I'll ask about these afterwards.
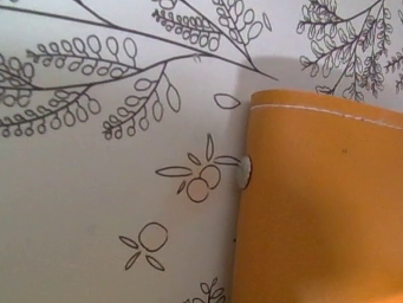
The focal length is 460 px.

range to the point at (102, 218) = 3.2in
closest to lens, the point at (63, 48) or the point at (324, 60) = the point at (63, 48)
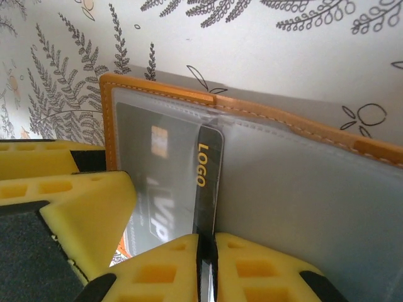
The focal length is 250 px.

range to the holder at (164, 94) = 3.6in
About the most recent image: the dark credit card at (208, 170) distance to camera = 3.3in
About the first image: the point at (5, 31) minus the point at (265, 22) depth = -1.1in
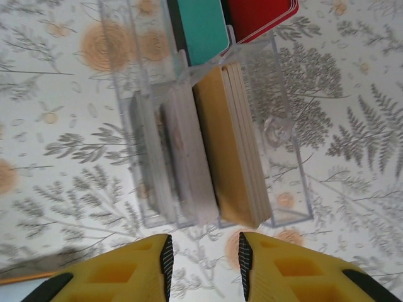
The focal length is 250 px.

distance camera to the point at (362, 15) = 9.9in
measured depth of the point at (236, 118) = 5.1in
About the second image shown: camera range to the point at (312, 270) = 2.6in
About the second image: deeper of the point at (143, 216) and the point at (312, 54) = the point at (143, 216)
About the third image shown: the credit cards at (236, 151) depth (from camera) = 5.1in
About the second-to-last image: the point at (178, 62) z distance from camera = 3.5in
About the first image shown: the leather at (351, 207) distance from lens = 3.7in
